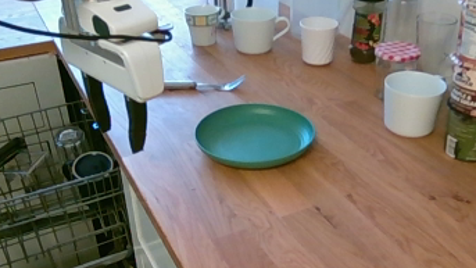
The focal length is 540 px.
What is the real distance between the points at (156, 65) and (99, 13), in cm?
8.8
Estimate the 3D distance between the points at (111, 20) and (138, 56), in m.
0.05
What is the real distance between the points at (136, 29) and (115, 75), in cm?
7.8
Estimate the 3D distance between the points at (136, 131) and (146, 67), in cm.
11.3
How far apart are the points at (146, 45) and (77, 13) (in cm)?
9.1
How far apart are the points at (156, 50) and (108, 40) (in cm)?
5.6
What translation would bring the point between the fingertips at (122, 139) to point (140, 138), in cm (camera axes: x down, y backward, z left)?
0.0, 4.1, -3.6
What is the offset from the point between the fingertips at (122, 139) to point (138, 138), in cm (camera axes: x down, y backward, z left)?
0.0, 4.5, -3.3
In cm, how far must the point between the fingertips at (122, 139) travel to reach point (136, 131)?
6.4
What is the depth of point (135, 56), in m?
0.64
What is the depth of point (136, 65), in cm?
64.1
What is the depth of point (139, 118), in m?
0.72
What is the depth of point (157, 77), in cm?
66.5
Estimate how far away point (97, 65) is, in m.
0.71
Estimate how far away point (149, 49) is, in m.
0.65
